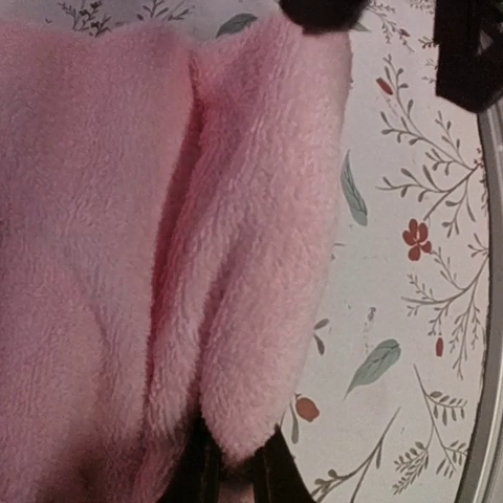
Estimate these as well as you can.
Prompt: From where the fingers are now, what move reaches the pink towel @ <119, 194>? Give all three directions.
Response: I can touch the pink towel @ <119, 194> with my fingertips by moving 3 cm to the left, 6 cm up and 3 cm forward.

